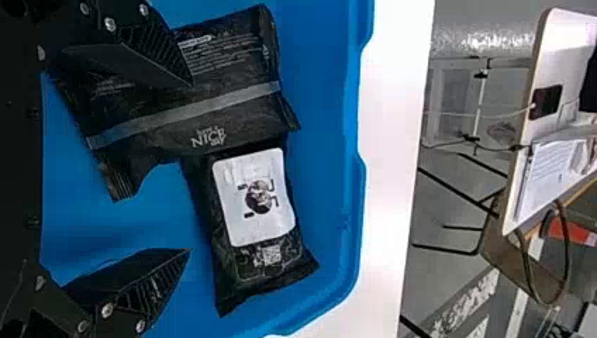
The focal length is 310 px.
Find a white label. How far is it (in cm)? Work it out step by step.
Position in the image: (247, 233)
Edge pixels: (246, 155), (264, 239)
Apparent size = √((264 − 246)² + (239 − 155)²) = 86 px
Actual size ≈ 6.4 cm
Distance = focal length × actual size / apparent size = 310 × 6.4 / 86 = 23.1 cm
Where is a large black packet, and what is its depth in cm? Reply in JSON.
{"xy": [183, 106], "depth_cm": 18.0}
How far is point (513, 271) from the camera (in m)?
1.572
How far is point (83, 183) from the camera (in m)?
0.182
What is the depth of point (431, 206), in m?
2.020
